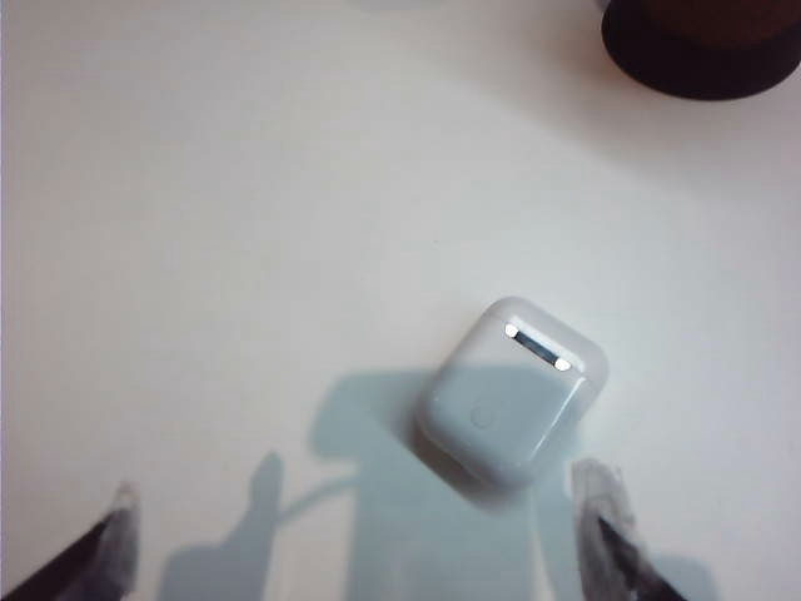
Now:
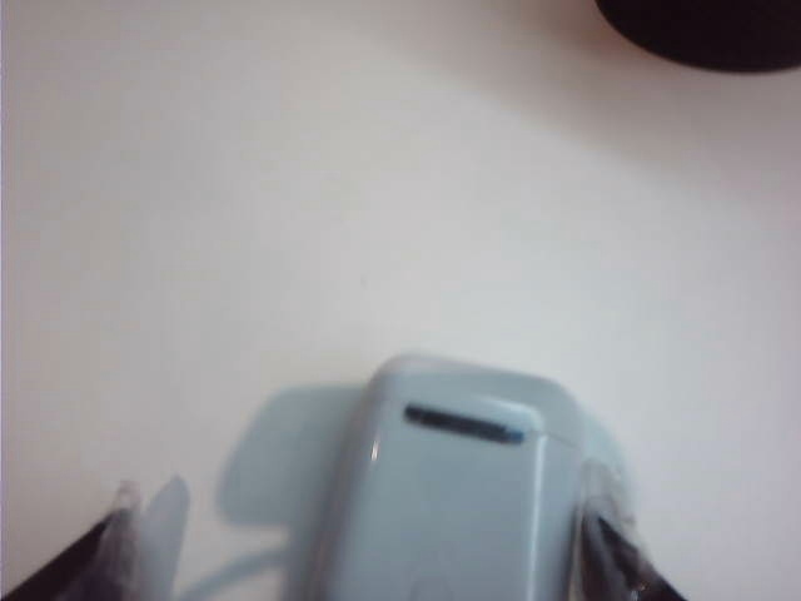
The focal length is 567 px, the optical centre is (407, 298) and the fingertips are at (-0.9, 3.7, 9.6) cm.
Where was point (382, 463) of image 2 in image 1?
[483, 351]
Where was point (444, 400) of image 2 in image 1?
[529, 329]
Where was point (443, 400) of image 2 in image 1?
[528, 328]
